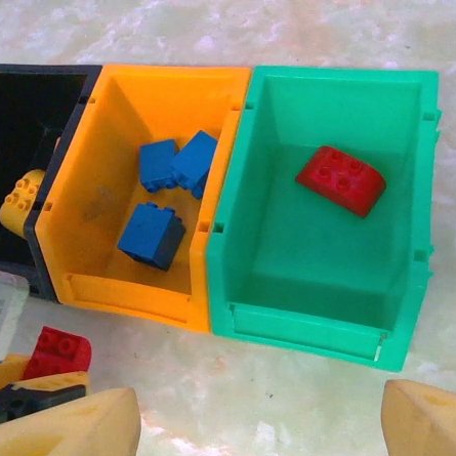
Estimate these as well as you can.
Q1. Relative to the gripper in the camera image, which side does the blue brick at pixel (x=154, y=233) leave unoccupied, right or left?
A1. right

Q2. If the image were mirrored left to right before planning, on which side, left or right, would the orange bin at pixel (x=140, y=105) appear?
A2. right

